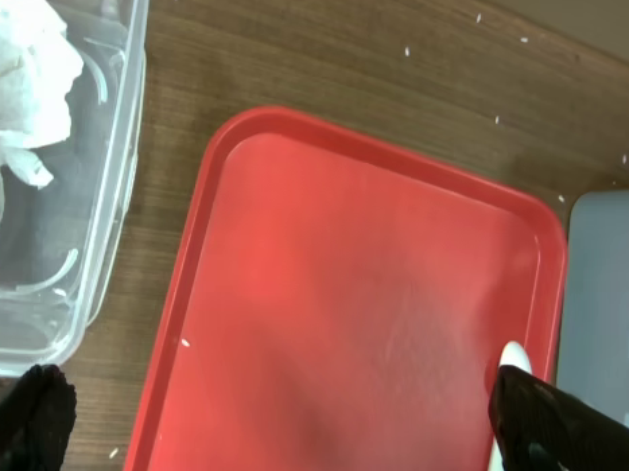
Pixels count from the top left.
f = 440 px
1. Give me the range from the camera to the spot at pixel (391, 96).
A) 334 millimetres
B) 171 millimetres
A
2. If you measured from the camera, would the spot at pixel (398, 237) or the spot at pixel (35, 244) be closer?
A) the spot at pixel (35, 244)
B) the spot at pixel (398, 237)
A
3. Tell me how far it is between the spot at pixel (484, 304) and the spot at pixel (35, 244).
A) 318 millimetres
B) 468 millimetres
A
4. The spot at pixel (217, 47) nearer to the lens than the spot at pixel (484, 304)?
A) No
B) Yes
B
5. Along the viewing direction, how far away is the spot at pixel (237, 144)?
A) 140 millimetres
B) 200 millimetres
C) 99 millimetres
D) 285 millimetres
D
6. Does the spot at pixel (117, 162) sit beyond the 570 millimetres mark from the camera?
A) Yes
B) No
B
